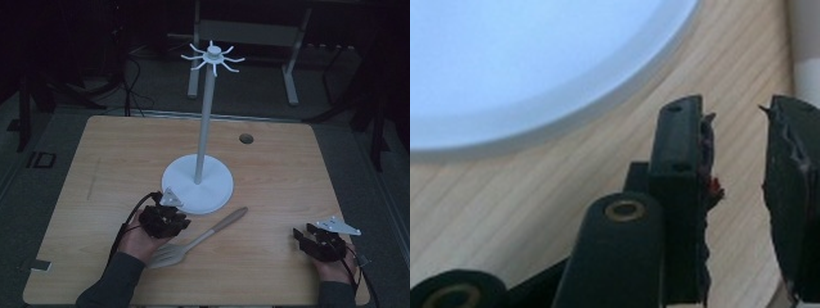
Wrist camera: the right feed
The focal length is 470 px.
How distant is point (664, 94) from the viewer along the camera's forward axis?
0.182 meters

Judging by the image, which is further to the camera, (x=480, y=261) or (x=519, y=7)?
(x=519, y=7)

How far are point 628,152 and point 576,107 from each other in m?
0.025

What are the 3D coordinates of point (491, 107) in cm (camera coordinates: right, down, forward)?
(-4.2, -1.7, 17.2)

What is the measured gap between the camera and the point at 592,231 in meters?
0.070

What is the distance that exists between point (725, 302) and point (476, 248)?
0.278ft

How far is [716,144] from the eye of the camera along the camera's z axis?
0.571ft

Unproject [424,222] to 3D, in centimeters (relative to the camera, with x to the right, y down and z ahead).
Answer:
(-6.3, 2.2, 17.1)

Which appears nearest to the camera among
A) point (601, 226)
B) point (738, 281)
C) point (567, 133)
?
point (601, 226)

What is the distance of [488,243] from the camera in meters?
0.168

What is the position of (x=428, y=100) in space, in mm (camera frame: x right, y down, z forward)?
(-64, -19, 175)

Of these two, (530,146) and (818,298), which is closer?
(818,298)

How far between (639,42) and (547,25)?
3.6 centimetres

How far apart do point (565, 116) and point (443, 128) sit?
0.132 ft

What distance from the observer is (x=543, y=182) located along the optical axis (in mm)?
173

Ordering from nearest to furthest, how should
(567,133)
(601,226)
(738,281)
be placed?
1. (601,226)
2. (738,281)
3. (567,133)

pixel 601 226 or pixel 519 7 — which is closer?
pixel 601 226

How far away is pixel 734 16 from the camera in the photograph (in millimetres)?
192

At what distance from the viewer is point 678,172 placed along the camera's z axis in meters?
0.078

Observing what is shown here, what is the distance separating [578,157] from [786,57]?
93 mm

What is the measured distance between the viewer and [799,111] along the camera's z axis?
92 mm

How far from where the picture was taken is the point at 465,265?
166 mm
